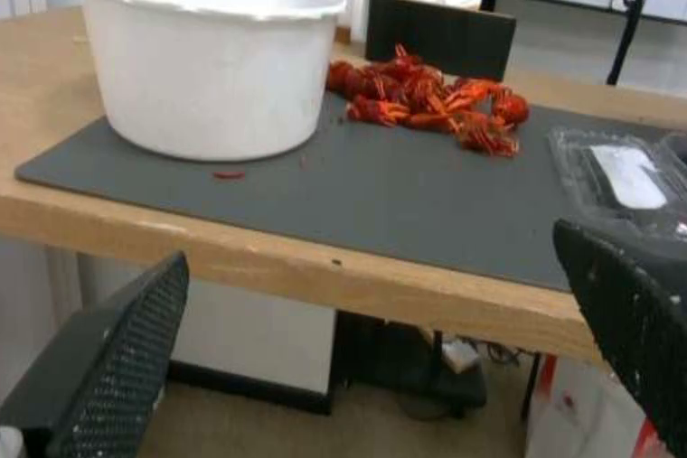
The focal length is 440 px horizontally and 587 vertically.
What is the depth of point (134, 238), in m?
0.262
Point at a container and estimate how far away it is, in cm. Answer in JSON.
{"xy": [212, 57], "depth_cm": 29.3}
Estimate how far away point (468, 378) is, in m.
1.253
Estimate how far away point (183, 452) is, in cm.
105.8
